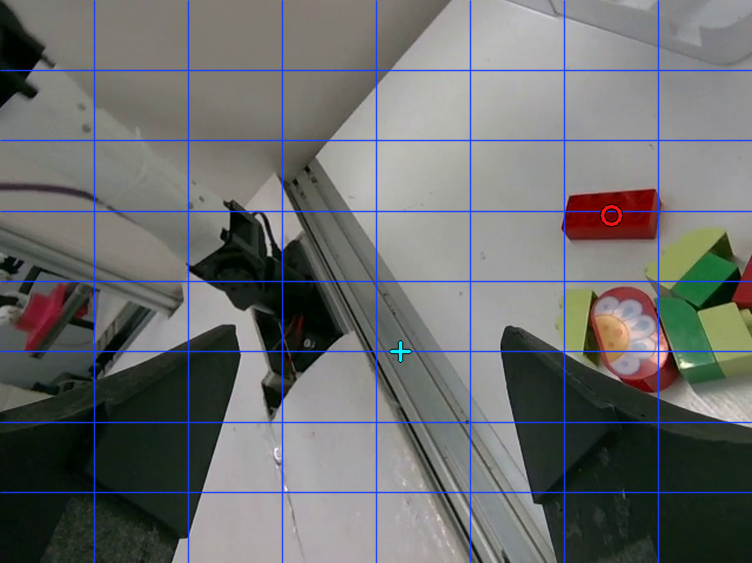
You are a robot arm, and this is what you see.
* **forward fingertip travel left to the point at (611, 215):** 0.17 metres
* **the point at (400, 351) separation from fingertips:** 0.30 metres
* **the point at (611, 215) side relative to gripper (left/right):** right
